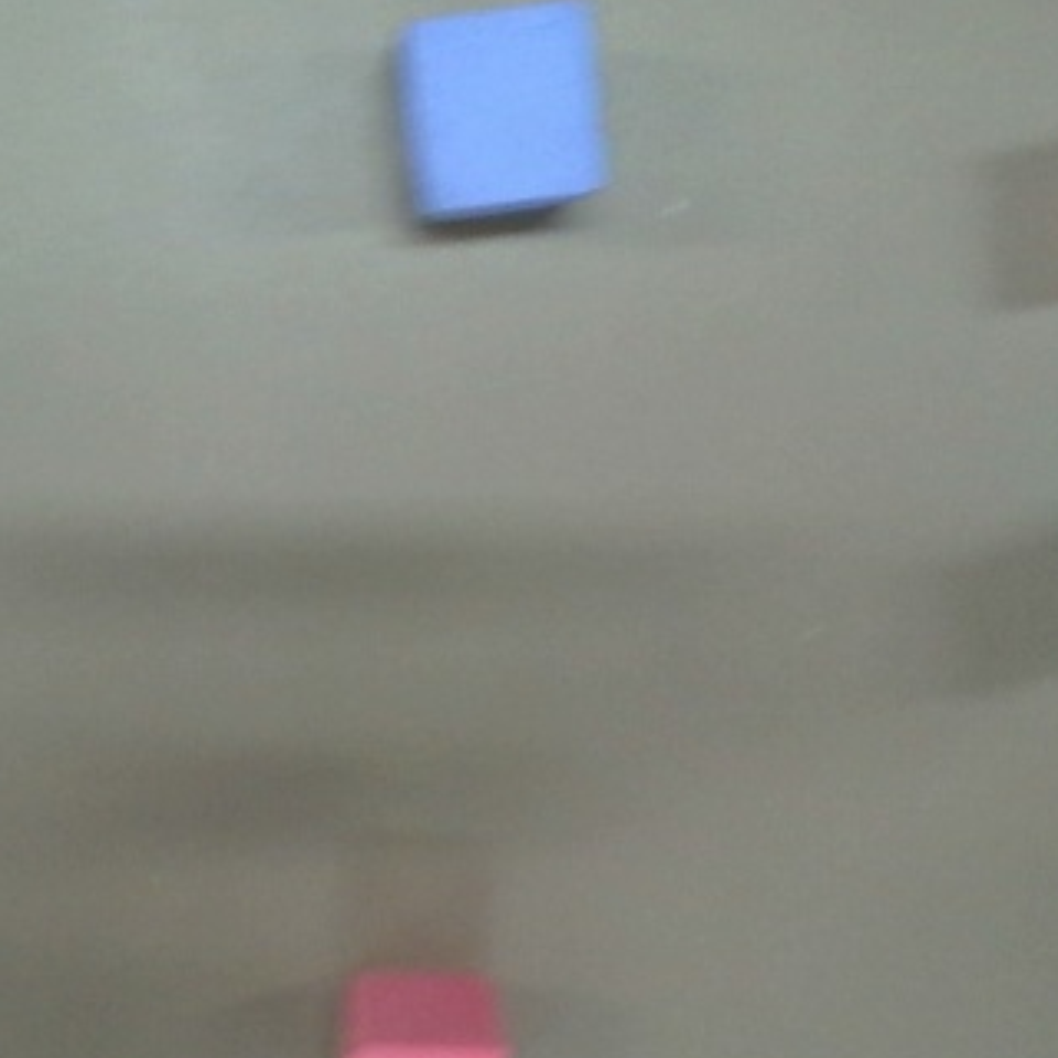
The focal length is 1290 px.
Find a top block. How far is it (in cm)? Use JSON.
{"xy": [497, 84], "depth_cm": 41.0}
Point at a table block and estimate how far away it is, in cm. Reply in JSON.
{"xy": [424, 1046], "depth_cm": 50.5}
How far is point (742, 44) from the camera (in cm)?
47.1
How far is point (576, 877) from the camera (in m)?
0.556
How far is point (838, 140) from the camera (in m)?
0.483
